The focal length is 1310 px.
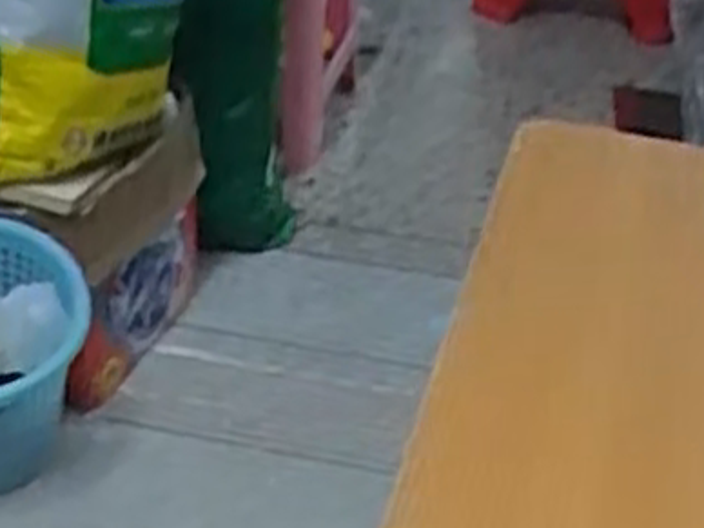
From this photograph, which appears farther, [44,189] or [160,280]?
[160,280]

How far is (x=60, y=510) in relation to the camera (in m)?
1.63

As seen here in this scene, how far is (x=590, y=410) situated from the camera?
1.986 feet

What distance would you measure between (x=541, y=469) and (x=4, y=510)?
116.0 cm

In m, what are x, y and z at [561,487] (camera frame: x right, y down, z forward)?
(0.099, 0.106, 0.624)

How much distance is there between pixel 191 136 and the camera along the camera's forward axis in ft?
6.73

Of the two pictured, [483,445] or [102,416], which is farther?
[102,416]

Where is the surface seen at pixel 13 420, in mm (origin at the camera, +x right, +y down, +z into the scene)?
(-381, 175, 1455)

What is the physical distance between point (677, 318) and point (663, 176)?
9.4cm

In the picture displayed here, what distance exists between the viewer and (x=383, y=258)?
8.336 feet

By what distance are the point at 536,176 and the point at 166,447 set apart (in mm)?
1241

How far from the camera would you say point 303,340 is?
2217 mm

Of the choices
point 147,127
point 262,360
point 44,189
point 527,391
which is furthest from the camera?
point 262,360

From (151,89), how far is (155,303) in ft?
1.12

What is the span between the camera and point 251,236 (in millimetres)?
2491

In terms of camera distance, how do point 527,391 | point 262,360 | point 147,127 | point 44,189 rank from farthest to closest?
point 262,360
point 147,127
point 44,189
point 527,391

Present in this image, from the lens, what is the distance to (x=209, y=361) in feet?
6.80

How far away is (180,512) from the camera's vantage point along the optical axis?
5.511 feet

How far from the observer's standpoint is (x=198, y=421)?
185.4cm

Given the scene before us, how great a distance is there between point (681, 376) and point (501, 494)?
0.328ft

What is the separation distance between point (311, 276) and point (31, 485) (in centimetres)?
87.3

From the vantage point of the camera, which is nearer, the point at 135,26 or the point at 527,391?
the point at 527,391

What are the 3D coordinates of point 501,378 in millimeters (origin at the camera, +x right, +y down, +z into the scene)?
(68, 52, 598)
